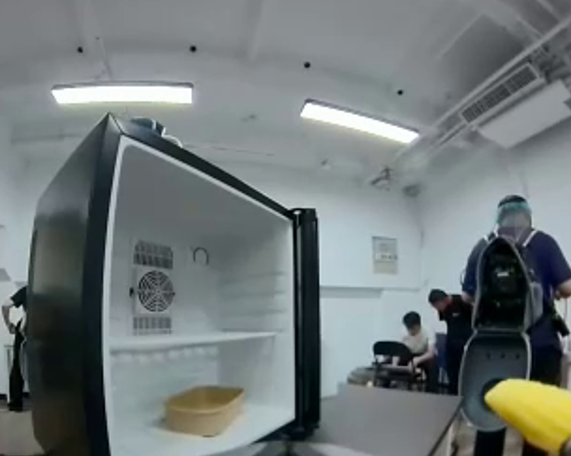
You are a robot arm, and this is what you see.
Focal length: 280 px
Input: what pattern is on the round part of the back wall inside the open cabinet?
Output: slotted fan grille
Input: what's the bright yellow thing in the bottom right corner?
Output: It's a yellow, rounded piece sticking into view, probably part of the gripper.
Input: The small black fridge located at column 169, row 303 is how far from the camera in millimeters?
Output: 560 millimetres
Input: Estimate how far from the lens the spot at column 498, row 139 is. Answer in millimeters.
Output: 2870 millimetres
Input: Identify the one closer to the camera: the spot at column 316, row 273 or the spot at column 61, row 425.
Output: The spot at column 61, row 425
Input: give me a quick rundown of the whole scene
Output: A small black fridge with a white interior stands open in a white-walled room, with a tan container on its bottom level. Several people are in the background, including one on the right wearing an open backpack. Two long ceiling lights are on overhead.
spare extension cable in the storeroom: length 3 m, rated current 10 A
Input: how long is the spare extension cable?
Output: 3 m
